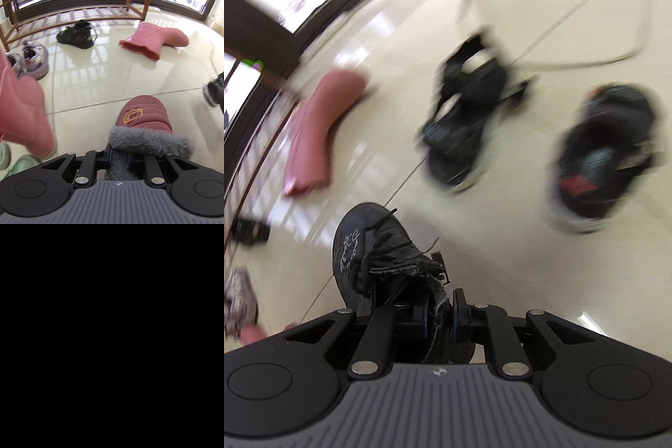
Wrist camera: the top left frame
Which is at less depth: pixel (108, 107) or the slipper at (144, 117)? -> the slipper at (144, 117)
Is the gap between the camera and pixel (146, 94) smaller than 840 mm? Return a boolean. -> true
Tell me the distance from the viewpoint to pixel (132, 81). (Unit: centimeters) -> 35.7 cm
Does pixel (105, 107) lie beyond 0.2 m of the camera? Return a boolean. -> true
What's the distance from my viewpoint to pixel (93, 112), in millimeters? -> 302 mm
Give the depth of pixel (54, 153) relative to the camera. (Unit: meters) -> 0.249 m
